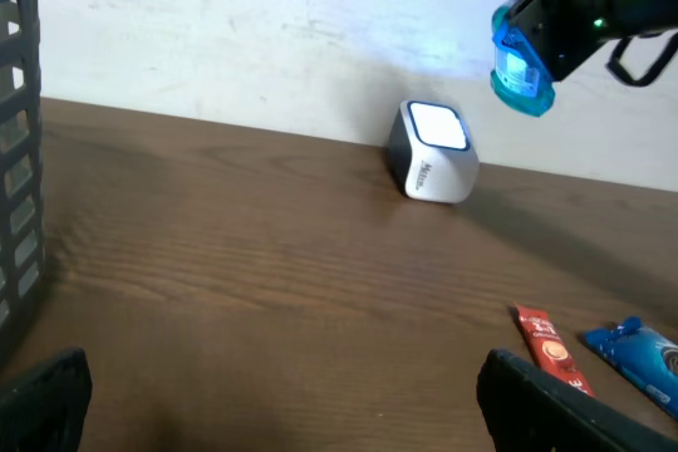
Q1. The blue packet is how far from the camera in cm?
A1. 30.7cm.

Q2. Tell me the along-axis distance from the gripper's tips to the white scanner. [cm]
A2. 39.9cm.

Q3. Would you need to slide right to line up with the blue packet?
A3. Yep.

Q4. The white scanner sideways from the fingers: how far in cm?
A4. Right: 17.9cm.

